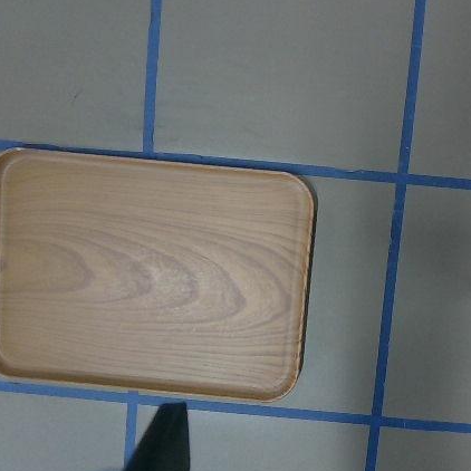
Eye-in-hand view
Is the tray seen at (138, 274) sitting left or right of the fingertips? Left.
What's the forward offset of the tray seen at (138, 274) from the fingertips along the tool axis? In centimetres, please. 34.1 centimetres.
